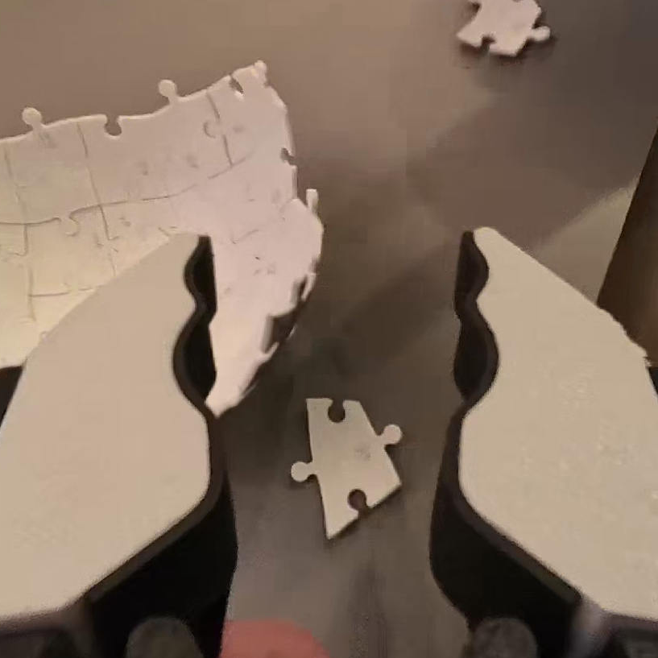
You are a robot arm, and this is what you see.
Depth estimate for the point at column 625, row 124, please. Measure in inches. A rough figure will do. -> 8 in.
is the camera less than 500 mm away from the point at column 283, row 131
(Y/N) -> Y.
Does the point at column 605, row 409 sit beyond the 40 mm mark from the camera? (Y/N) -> Y.
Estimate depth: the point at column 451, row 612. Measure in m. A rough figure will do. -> 0.18 m or so.
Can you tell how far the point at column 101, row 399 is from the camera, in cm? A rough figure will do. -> It's 9 cm away.
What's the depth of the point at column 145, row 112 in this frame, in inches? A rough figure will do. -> The depth is 10 in.
